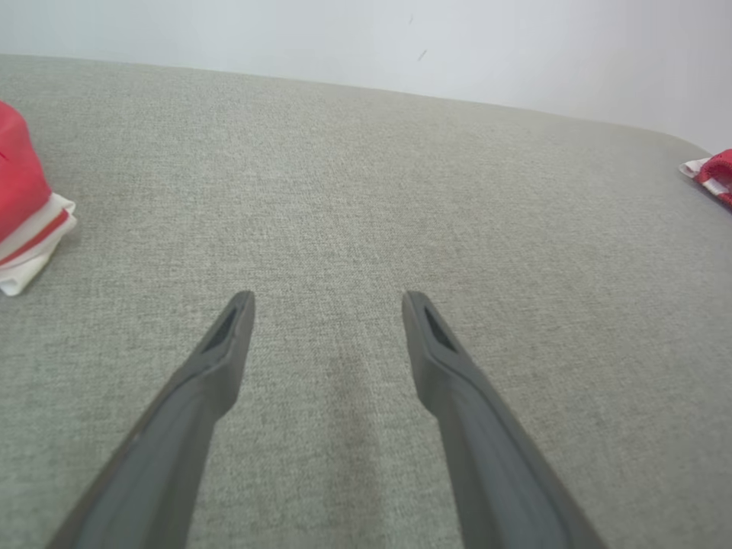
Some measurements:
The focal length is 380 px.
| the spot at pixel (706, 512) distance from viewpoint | 15cm |
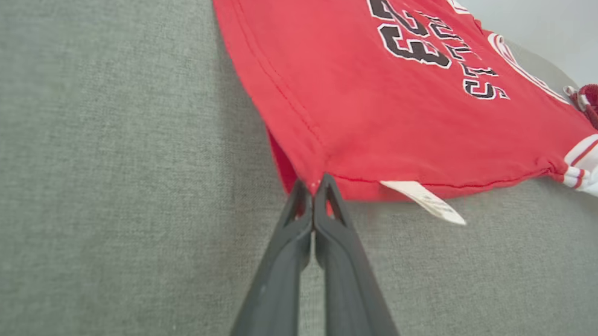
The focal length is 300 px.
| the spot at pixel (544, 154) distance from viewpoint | 25cm |
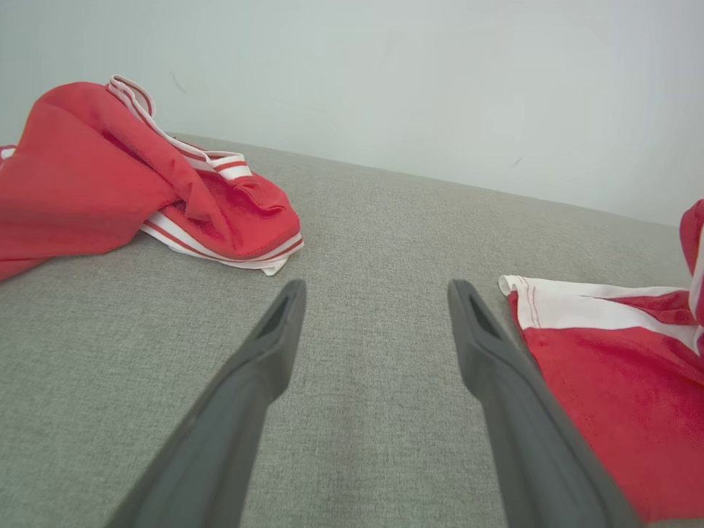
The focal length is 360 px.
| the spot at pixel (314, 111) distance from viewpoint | 57cm |
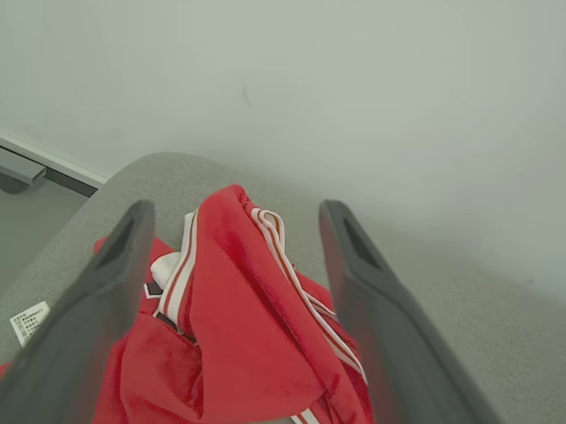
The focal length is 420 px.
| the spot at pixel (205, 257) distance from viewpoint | 31cm |
